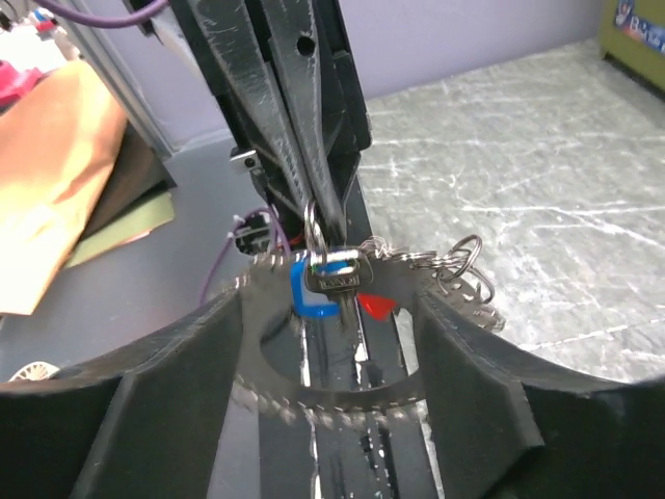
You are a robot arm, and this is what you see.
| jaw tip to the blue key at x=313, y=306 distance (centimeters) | 0.5 |
